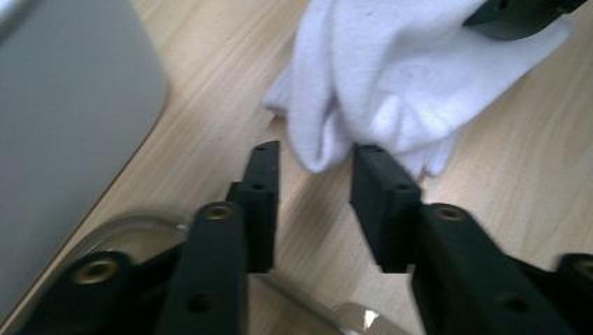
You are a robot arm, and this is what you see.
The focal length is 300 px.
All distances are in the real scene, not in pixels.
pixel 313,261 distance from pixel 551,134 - 4.9 in.
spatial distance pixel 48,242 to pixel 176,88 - 3.1 in.
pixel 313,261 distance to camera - 4.8 in.
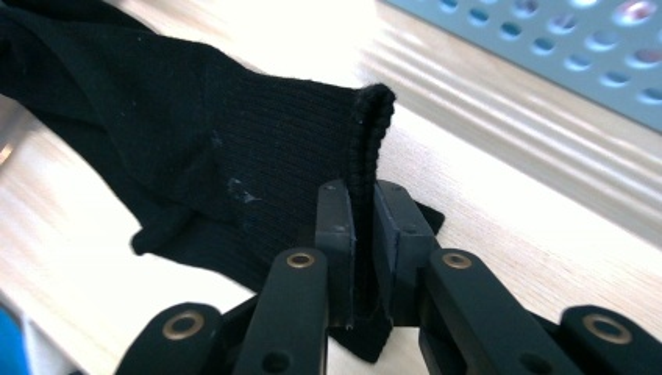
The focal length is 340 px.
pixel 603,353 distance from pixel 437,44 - 6.2 in.
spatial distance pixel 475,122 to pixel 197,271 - 6.1 in.
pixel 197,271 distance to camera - 6.7 in.
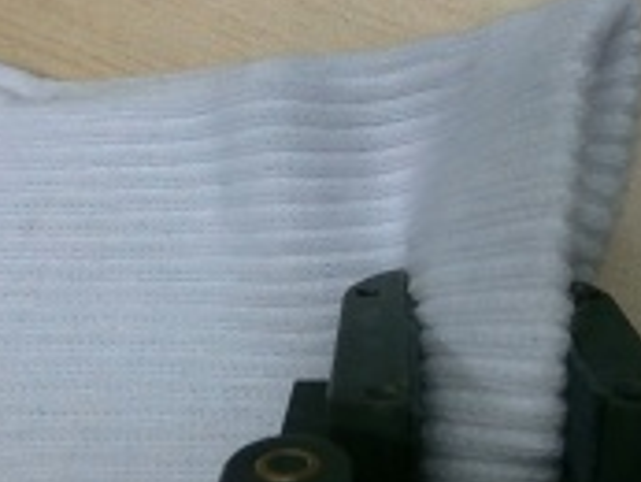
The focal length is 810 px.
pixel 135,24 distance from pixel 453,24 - 2.0 in.
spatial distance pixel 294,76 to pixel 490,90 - 1.0 in.
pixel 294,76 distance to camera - 4.0 in.
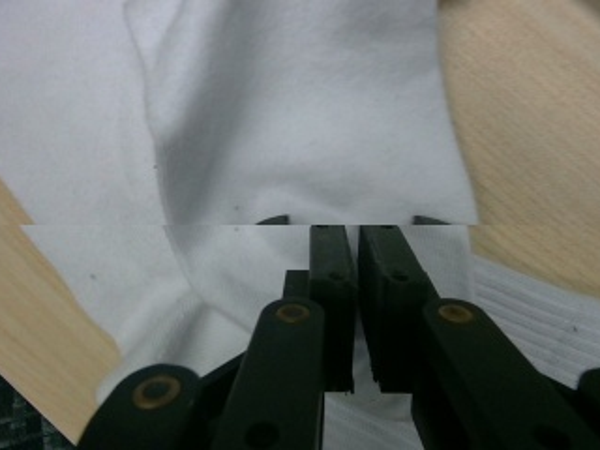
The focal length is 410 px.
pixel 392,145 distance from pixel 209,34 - 2.4 in.
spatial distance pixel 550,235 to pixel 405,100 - 2.1 in.
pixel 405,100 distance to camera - 4.4 in.
